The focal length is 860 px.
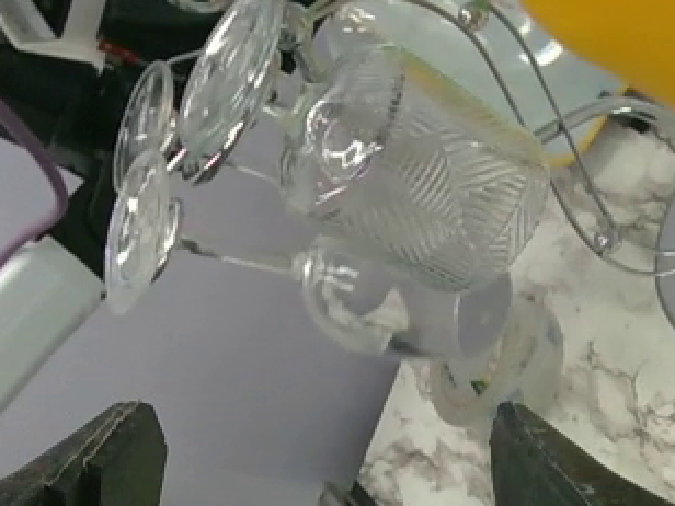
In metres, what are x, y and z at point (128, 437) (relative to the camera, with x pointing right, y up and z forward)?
(-0.031, -0.027, 0.125)

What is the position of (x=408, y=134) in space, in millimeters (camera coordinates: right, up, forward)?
(24, 39, 292)

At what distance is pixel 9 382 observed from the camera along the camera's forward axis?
0.496 meters

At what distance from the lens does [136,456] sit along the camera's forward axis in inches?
5.05

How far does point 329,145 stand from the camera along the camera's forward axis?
0.964ft

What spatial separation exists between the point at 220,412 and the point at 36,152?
0.386 m

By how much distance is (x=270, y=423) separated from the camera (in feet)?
2.801

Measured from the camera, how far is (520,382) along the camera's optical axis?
61.3cm

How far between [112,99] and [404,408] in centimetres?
41.9

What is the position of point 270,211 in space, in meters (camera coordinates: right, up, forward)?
(-0.063, 0.038, 0.815)

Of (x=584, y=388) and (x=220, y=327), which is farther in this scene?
(x=220, y=327)

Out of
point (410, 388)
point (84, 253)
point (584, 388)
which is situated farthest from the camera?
point (410, 388)

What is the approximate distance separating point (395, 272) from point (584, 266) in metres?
0.361

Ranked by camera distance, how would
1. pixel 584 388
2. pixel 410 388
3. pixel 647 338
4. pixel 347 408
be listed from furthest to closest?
pixel 347 408
pixel 410 388
pixel 584 388
pixel 647 338

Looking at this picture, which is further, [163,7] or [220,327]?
[220,327]

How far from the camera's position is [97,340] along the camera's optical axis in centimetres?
78.1

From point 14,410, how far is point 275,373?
24.3cm

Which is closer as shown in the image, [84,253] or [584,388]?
[84,253]

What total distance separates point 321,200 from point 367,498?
1.893 ft

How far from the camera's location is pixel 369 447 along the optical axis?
83.6cm

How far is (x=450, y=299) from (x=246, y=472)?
59.0 cm

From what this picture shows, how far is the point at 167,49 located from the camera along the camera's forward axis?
46.5 cm

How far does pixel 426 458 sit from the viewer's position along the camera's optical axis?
74.1 centimetres
